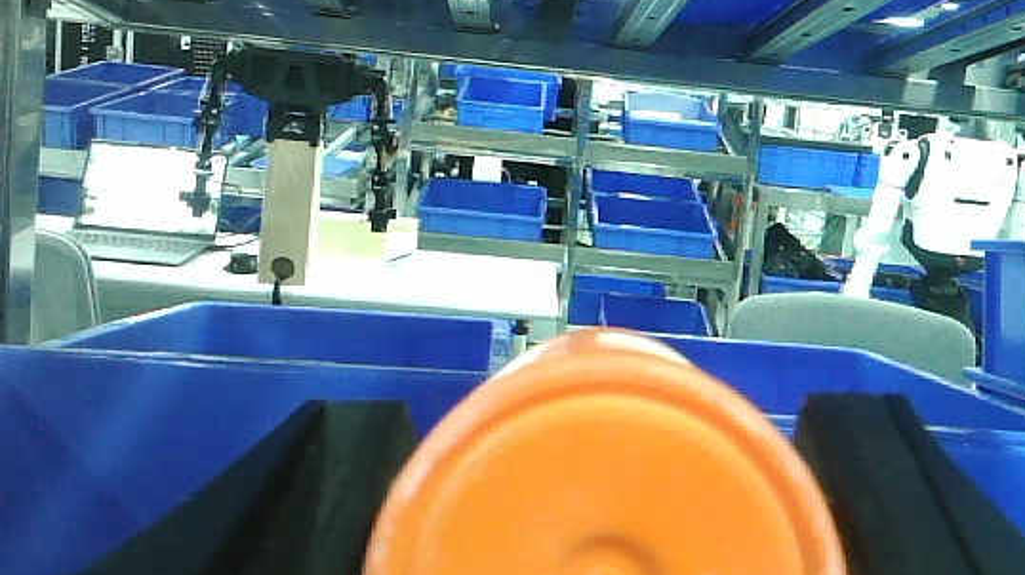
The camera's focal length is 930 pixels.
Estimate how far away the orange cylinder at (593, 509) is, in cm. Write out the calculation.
Real size ≈ 4.3 cm
Opposite edges: (381, 509), (827, 509)
Apparent size = 827 - 381 = 446 px
Depth = focal length × real size / apparent size = 930 × 4.3 / 446 = 9.0 cm
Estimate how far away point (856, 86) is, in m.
0.996
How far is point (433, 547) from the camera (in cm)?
8.8
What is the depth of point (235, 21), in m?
0.981
